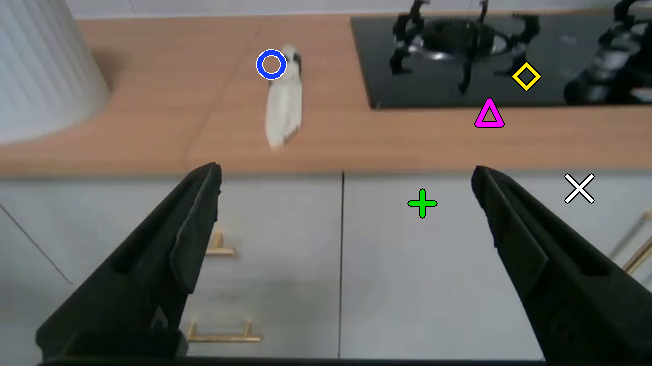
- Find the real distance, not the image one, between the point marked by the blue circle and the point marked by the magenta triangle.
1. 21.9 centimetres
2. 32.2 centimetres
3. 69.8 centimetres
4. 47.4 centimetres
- 2.
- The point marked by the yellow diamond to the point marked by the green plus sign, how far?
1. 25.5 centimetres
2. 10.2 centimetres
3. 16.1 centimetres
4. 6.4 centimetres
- 1.
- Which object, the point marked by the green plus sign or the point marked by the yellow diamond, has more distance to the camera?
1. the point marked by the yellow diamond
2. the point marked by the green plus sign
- 1.
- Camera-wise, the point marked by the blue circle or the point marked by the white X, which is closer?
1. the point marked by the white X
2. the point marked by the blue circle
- 1.
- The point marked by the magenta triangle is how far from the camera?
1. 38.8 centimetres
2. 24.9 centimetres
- 1.
